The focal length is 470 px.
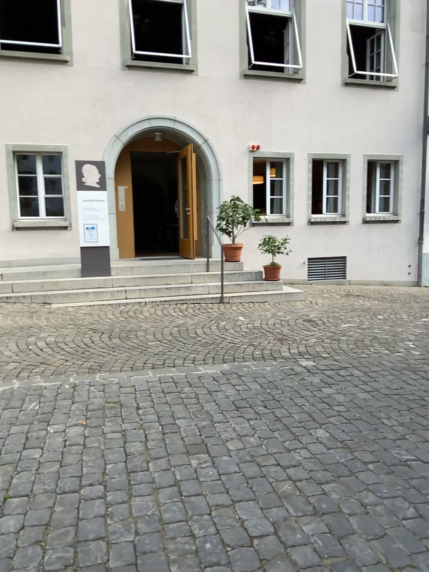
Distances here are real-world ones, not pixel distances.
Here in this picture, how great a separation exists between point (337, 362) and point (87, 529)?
135 inches

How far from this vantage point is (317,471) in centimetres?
267

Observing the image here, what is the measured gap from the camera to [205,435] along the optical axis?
3131mm

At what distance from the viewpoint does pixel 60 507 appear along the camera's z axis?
2.30 m

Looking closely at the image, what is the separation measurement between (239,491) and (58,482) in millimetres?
960

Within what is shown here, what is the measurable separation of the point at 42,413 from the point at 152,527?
5.42 feet

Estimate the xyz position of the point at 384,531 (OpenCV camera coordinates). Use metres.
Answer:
(0.77, 1.12, 2.15)

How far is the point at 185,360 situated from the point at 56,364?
1296 mm

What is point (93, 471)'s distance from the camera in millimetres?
2631

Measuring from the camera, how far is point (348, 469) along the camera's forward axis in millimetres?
2699

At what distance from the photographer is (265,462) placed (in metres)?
2.77

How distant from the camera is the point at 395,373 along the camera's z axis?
4629 millimetres

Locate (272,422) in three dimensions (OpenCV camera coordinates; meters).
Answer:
(0.41, 0.98, 3.37)

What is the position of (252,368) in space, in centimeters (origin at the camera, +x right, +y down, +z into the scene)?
(37, 84, 474)

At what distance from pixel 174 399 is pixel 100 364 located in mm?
1229

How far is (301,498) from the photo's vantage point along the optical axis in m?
2.40

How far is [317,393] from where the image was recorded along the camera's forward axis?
159 inches
